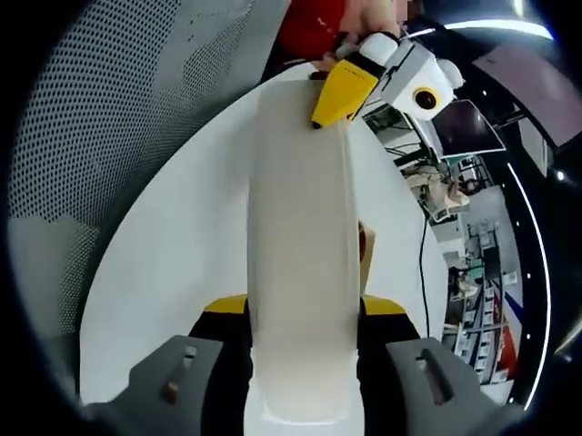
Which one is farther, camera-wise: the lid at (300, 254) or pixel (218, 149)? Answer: pixel (218, 149)
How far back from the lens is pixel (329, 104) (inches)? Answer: approximately 4.0 in
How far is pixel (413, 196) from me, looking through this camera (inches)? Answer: approximately 21.8 in
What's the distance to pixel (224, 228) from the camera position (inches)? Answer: approximately 6.5 in
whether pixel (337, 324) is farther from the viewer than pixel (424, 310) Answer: no
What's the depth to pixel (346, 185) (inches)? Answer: approximately 4.0 in
